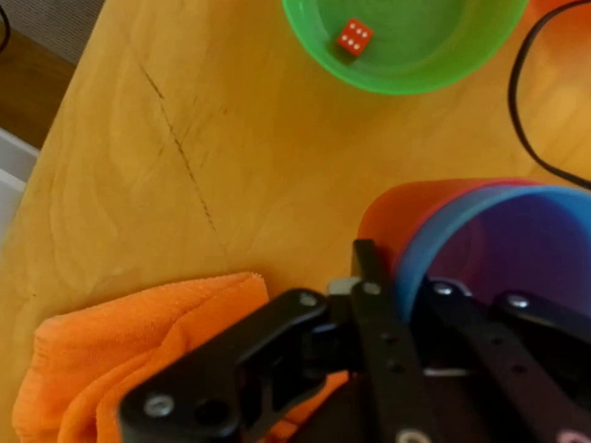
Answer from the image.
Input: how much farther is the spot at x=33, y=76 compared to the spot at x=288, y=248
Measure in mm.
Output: Around 753 mm
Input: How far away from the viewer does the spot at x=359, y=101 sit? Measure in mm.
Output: Around 270 mm
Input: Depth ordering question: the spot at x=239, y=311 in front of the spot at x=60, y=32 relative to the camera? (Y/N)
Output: Y
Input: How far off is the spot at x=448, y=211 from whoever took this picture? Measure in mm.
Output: Around 138 mm
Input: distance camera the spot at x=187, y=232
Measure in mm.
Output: Around 293 mm
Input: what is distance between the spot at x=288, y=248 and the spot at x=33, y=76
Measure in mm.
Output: Around 1024 mm
